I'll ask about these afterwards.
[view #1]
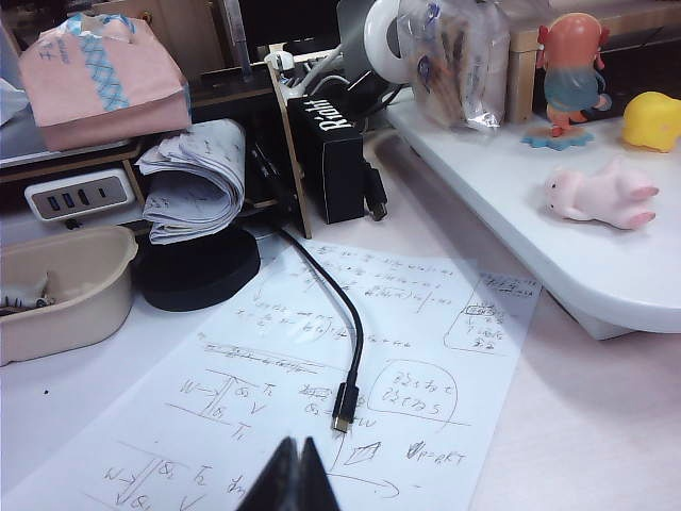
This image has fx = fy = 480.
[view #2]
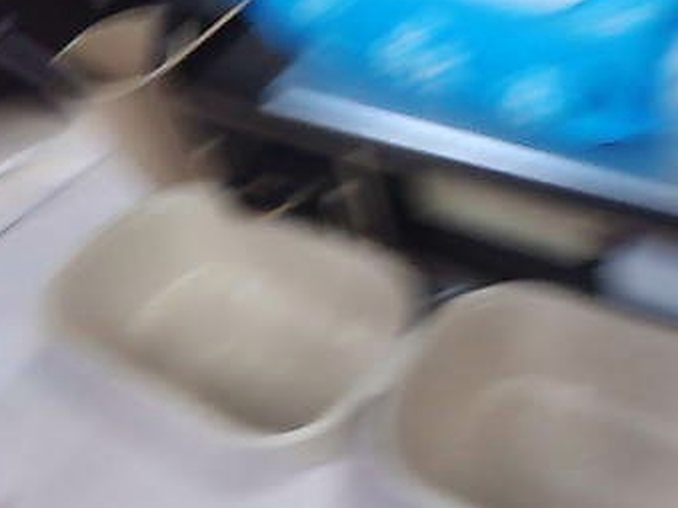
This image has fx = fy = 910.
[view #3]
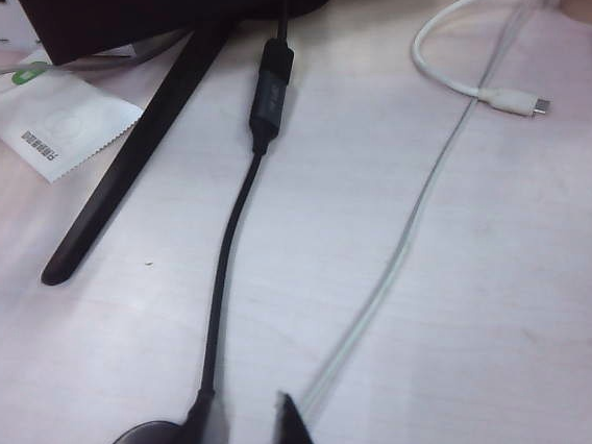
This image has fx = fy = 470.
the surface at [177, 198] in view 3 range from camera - 254 mm.
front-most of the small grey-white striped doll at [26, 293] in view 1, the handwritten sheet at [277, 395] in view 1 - The handwritten sheet.
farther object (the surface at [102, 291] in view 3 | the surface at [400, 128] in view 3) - The surface at [400, 128] in view 3.
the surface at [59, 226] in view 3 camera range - 247 mm.
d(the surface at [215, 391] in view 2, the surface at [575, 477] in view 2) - 178 mm.
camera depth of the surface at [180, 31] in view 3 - 340 mm.
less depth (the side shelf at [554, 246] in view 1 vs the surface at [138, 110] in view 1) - The side shelf at [554, 246] in view 1.
